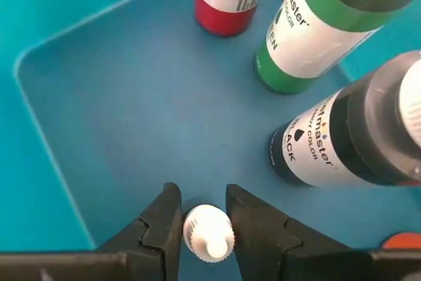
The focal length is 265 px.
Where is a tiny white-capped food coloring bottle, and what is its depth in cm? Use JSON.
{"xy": [208, 233], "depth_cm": 8.2}
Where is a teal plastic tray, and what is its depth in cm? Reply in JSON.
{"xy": [39, 146], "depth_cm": 14.0}
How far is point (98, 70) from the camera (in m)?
0.151
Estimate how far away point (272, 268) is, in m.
0.065
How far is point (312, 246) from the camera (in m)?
0.058
